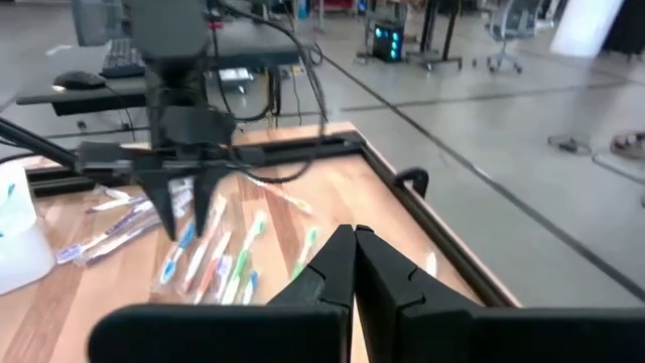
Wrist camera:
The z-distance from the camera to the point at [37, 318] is 0.38m.
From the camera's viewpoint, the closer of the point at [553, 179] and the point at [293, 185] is the point at [293, 185].
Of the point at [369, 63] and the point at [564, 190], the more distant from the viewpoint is the point at [369, 63].
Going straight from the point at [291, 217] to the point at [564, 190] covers 2.34m.
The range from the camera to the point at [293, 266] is 0.45m.
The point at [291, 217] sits 0.54m from the camera.
